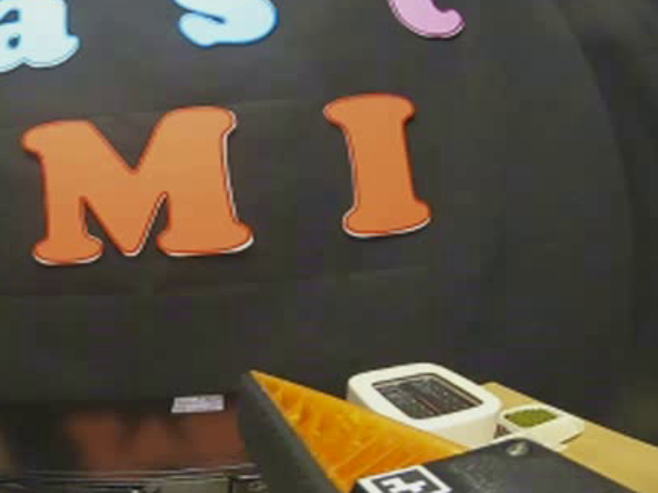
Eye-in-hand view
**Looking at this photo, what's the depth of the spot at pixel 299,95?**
roughly 833 millimeters

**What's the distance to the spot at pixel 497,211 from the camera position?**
roughly 937 millimeters

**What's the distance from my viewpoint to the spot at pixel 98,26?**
roughly 756 millimeters

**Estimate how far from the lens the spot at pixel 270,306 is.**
roughly 825 millimeters

